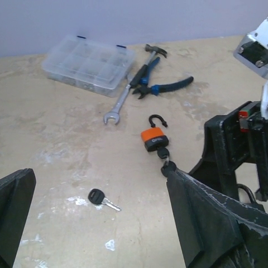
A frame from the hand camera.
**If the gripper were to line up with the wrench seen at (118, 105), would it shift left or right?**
Looks like right.

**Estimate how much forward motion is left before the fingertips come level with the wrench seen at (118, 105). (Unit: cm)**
Estimated 33.6 cm.

